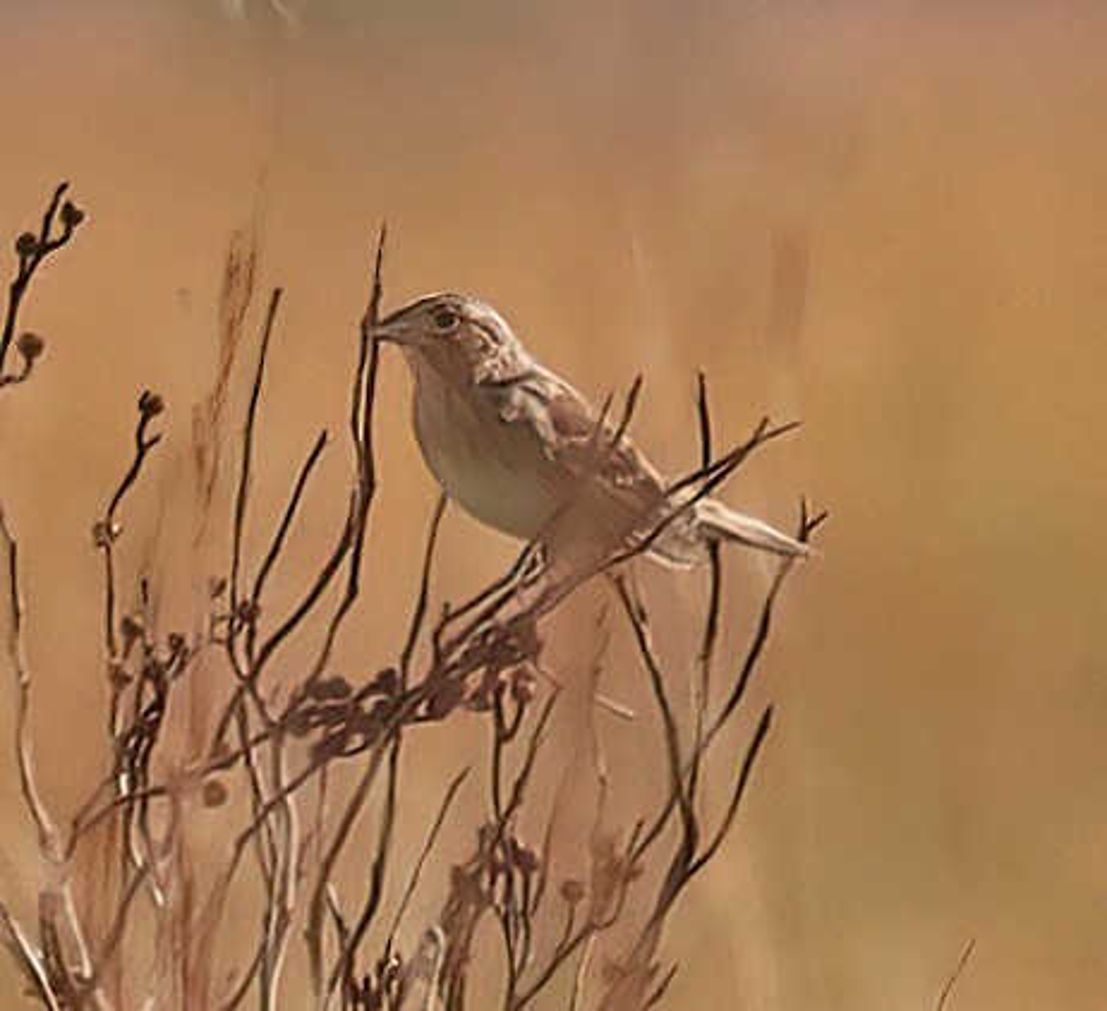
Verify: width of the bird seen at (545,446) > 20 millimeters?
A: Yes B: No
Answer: A: Yes
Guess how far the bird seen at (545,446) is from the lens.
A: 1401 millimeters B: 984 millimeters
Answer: B: 984 millimeters
